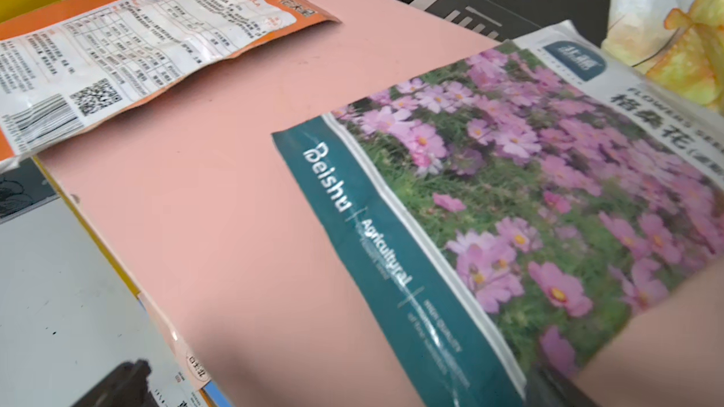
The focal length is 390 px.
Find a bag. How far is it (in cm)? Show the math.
Pixel: (522, 190)
Edges: (420, 75), (630, 316)
Apparent span = √((630 − 420)² + (316 − 75)²) = 320 px
True span ≈ 11.1 cm
Depth = focal length × true span / apparent span = 390 × 11.1 / 320 = 13.5 cm
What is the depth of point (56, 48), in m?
0.195
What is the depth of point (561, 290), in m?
0.110
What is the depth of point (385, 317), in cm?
11.1
